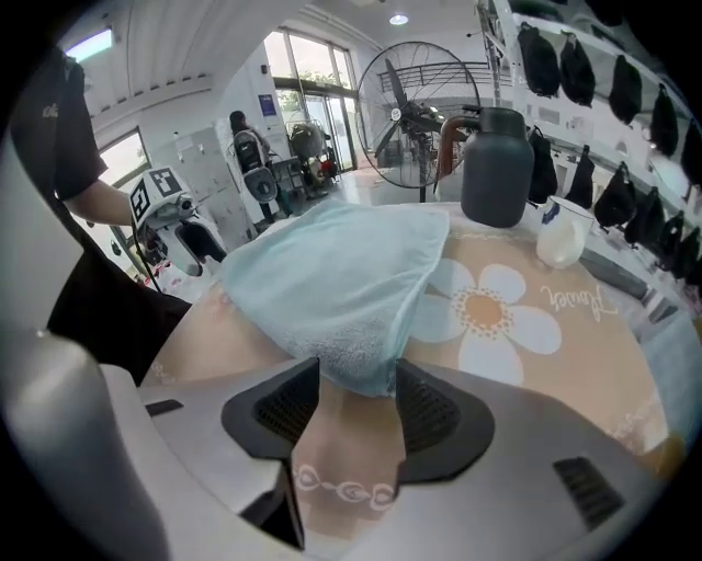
### How much is the distance from pixel (213, 201) to pixel (375, 185)?
A. 99.5 inches B. 58.6 inches
A

### Can you see whether pixel (375, 185) or pixel (445, 316) is farther from the camera?
A. pixel (445, 316) B. pixel (375, 185)
B

### Please give distance of pixel (354, 175) from pixel (296, 332).
A. 349.6 inches B. 172.0 inches
B

